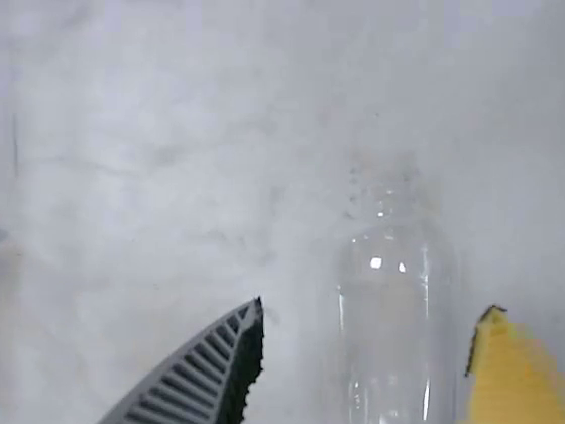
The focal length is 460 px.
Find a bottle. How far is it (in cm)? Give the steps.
Position in the image: (396, 282)
Opposite edges: (340, 331), (452, 329)
Apparent size = √((452 - 340)² + (331 - 329)²) = 112 px
Physical size ≈ 3.9 cm
Depth = focal length · physical size / apparent size = 460 · 3.9 / 112 = 16.0 cm
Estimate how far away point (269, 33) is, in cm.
12.9
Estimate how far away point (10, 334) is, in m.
0.174
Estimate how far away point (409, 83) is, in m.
0.133
